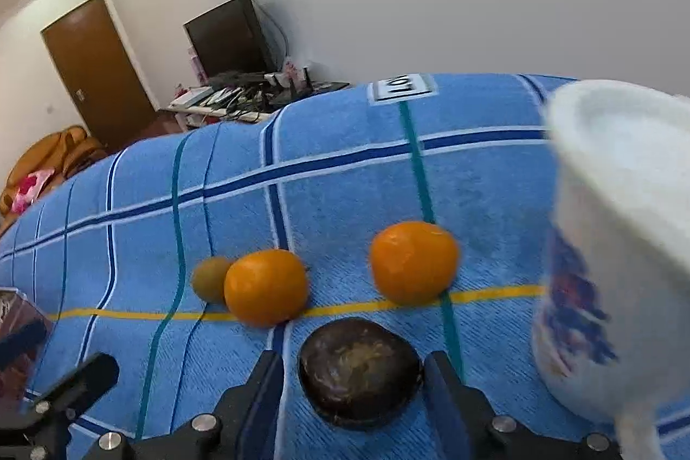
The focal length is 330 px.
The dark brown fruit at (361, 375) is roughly 4.0 centimetres across.
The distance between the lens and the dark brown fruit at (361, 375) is 10.2 centimetres.
